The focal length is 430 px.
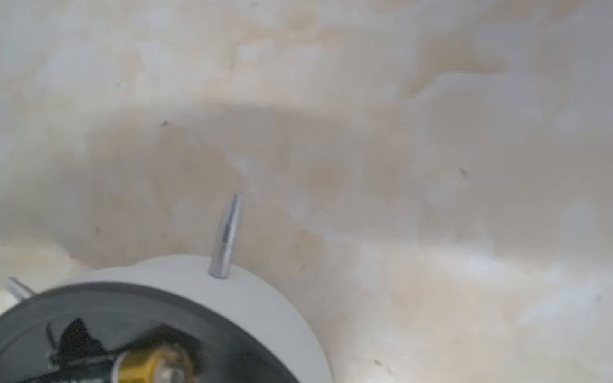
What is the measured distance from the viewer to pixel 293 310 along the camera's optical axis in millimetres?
146

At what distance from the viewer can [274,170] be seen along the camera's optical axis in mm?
143

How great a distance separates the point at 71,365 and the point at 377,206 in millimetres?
97

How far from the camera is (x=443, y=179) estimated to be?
5.41 inches

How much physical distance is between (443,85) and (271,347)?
0.086 metres

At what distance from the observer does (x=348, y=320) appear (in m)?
0.149

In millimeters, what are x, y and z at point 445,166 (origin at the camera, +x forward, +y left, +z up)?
(137, -41, 6)

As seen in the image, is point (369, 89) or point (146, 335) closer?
point (146, 335)

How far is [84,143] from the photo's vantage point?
0.149m

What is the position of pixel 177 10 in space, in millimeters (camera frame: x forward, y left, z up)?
(138, 42, 53)

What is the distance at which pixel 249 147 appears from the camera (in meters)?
0.142

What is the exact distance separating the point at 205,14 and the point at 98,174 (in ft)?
0.212

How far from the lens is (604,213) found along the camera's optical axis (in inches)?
5.28

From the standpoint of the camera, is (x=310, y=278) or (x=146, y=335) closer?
(x=146, y=335)

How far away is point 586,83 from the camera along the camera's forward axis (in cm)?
12.9

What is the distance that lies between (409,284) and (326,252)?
0.093 feet

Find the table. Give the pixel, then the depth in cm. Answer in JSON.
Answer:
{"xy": [456, 15], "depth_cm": 13.0}

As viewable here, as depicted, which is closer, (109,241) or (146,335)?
(146,335)
